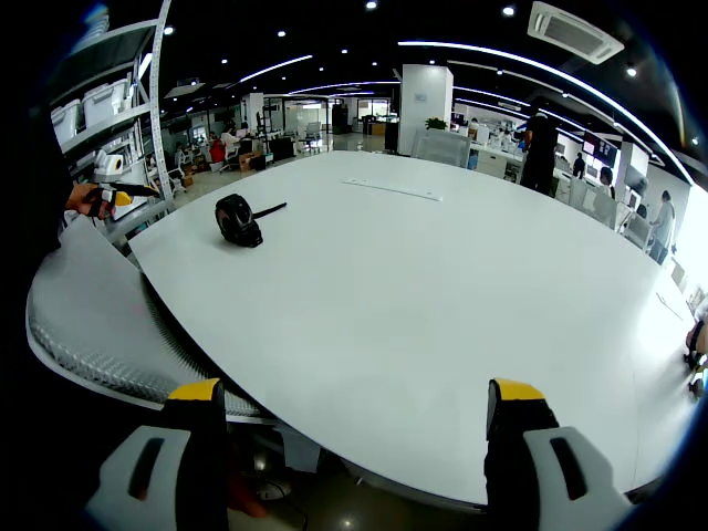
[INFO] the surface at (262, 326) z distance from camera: 24.6 centimeters.
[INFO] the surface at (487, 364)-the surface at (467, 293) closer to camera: The surface at (487, 364).
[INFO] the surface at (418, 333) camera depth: 24.2 centimeters.
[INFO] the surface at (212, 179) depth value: 360.5 centimeters.
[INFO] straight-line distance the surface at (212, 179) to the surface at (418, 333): 479.3 centimeters.
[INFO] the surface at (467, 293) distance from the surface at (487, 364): 11.1 centimeters.
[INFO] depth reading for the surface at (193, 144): 440.1 centimeters.
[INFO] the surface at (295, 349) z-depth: 22.5 centimeters.
